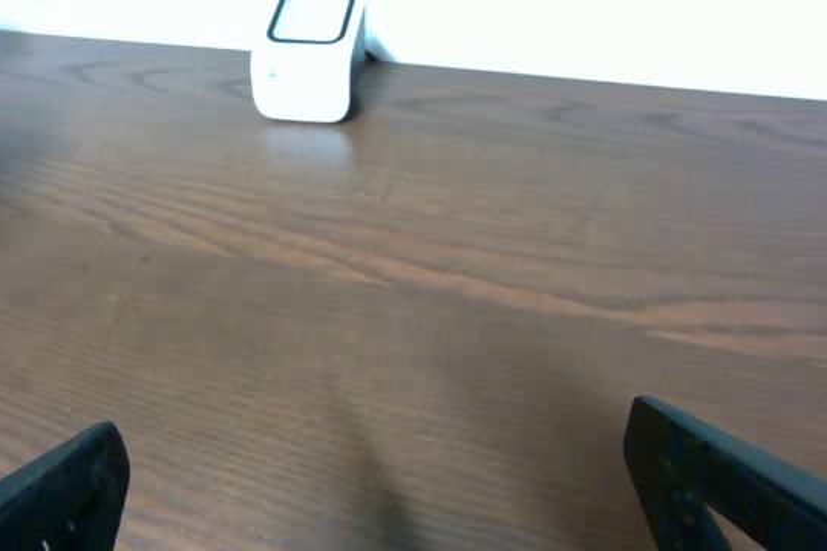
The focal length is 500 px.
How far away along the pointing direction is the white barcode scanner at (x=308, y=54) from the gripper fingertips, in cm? Approx. 37.8 centimetres
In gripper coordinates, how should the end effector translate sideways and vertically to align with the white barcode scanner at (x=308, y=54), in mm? 45 millimetres to the left; 66 millimetres up
